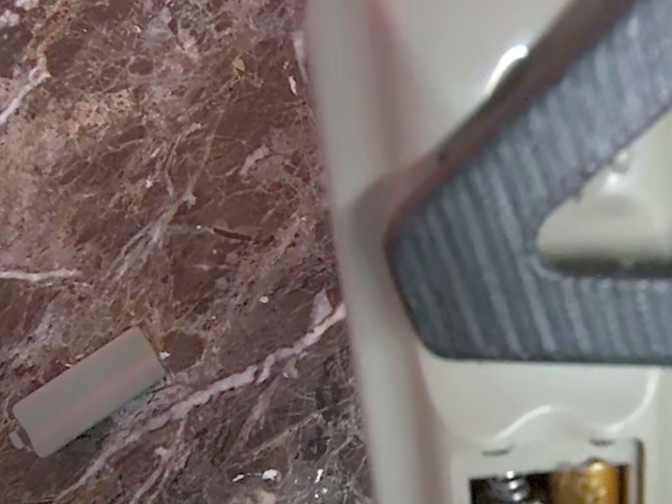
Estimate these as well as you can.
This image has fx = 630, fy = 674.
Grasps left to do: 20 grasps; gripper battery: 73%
Input: If I drew a straight line from the grey cover at (88,393) to the remote control at (431,74), how long would it be? Measure in mm.
Output: 251
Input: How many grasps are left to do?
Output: There are 20 grasps left to do.
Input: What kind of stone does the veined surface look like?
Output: Marble
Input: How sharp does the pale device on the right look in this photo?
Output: It looks soft and somewhat blurry.
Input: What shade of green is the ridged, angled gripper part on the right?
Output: Grey
